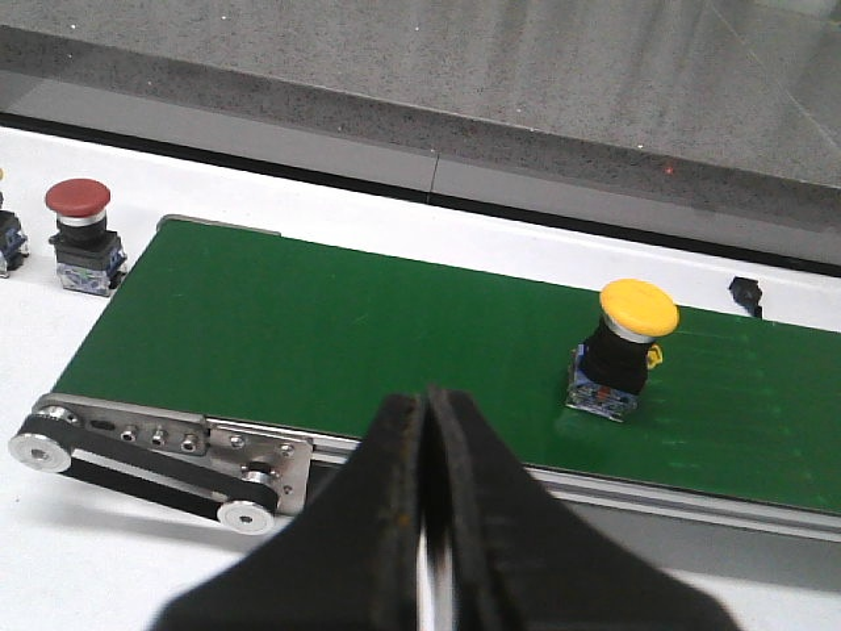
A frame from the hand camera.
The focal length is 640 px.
If a scanner read this picture from top to bottom, which of the red-capped button at (74, 197) or the yellow button at (637, 305) would get scanned first?
The red-capped button
Suppose a tracker confused the two and placed the yellow button at (637, 305) at the red-capped button at (74, 197)'s location. In the image, is its error toward the right or left?
Left
Assuming grippers parked at each side edge of the image and the closer one picks things up, will the left gripper pick up the yellow button at (637, 305)?
No
Treating the image as a 2D array with row 0 at the bottom, is the yellow button at (637, 305) in a higher-numbered row than the red-capped button at (74, 197)?
No
